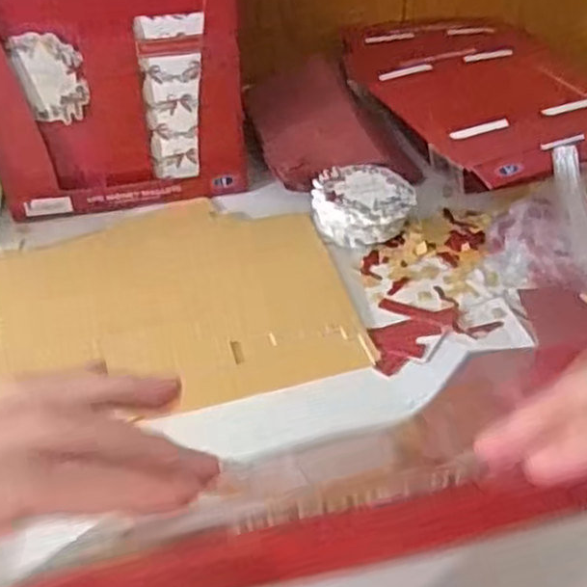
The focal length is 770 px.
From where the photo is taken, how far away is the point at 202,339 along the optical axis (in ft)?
1.863

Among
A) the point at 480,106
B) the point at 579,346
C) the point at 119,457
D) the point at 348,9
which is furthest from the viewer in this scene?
the point at 348,9

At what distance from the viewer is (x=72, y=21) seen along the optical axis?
59.6 cm

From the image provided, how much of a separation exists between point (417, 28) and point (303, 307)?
45.5 cm

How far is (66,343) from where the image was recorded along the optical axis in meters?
0.573

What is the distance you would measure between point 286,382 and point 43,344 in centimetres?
18.0

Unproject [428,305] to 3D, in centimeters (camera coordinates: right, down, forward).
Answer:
(10.7, 0.9, 59.6)

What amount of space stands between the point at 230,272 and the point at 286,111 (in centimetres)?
19.6

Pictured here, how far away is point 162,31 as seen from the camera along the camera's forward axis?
60.3 centimetres

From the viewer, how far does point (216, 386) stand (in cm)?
53.4

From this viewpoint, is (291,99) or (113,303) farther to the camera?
(291,99)

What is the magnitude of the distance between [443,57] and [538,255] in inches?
11.76

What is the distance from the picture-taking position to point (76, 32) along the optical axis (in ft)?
1.970

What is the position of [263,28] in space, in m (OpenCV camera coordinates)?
(-0.030, -0.289, 0.850)

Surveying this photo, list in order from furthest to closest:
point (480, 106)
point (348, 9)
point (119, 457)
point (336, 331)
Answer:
point (348, 9), point (480, 106), point (336, 331), point (119, 457)

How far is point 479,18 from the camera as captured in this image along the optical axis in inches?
35.27

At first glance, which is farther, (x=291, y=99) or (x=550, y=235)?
(x=291, y=99)

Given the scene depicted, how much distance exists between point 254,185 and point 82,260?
17.2 centimetres

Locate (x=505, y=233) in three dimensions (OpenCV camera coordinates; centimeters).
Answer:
(18.0, -5.1, 63.5)

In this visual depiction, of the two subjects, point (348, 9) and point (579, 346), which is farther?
point (348, 9)

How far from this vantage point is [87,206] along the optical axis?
2.264 ft

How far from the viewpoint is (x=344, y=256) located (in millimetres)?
643

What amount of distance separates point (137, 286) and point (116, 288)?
0.052 feet
